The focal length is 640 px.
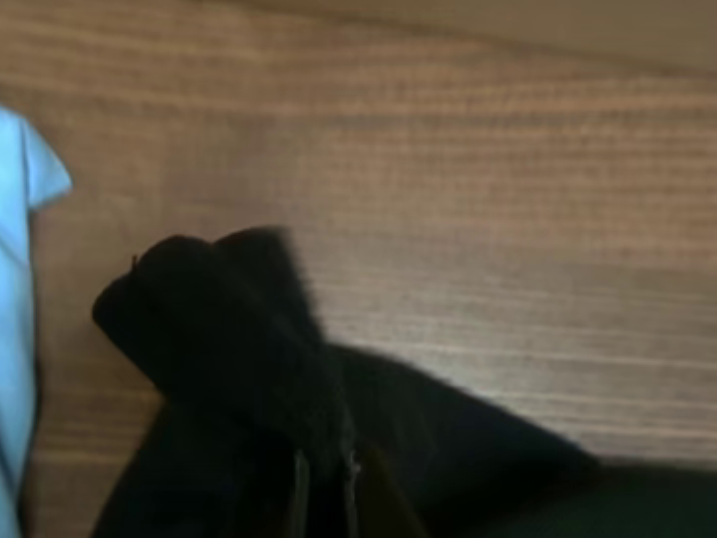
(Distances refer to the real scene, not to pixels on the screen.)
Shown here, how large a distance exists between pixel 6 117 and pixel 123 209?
0.045m

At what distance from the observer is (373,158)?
23.0cm

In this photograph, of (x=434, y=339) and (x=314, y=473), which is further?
(x=434, y=339)

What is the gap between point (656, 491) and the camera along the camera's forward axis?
8.65 inches

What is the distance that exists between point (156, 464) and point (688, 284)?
0.194m

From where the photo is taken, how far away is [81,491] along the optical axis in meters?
0.187

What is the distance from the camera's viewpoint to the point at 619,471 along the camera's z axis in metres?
0.218

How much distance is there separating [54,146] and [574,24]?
187 millimetres

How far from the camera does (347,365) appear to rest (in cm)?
21.0

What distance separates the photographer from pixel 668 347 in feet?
0.758

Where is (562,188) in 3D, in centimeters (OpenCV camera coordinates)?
(7.6, -3.0, 24.0)

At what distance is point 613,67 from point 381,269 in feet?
0.418

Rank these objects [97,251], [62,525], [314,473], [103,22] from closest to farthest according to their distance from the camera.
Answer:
[314,473] < [62,525] < [97,251] < [103,22]

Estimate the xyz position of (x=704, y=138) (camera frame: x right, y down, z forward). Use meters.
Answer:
(0.137, -0.052, 0.257)

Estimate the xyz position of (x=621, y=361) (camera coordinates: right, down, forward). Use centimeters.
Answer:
(9.1, 3.2, 22.7)

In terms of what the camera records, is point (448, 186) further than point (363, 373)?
Yes

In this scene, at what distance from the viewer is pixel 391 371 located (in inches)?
8.34

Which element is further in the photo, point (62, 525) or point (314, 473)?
point (62, 525)

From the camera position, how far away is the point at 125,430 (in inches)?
7.59

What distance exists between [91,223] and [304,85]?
0.295ft

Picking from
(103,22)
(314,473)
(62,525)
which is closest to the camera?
(314,473)

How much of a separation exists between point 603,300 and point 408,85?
0.347ft

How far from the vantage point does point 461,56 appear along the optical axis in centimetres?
24.6
